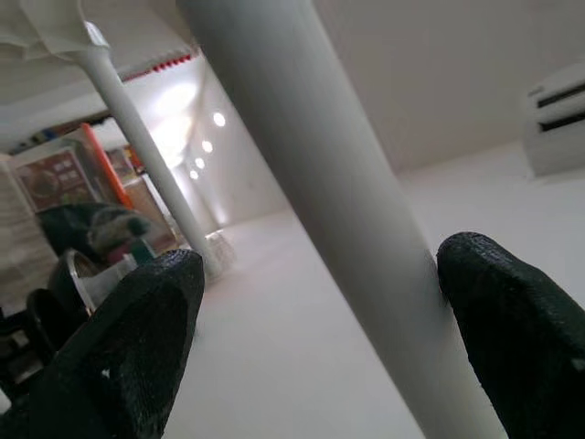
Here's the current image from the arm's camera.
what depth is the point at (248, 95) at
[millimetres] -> 70 millimetres
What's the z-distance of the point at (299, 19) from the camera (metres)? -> 0.068 metres
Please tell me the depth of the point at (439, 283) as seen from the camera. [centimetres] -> 9.4 centimetres
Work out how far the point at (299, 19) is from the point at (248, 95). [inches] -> 0.6 inches
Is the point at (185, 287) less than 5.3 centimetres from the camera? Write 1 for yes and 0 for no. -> 0
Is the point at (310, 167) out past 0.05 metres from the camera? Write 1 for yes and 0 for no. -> 1
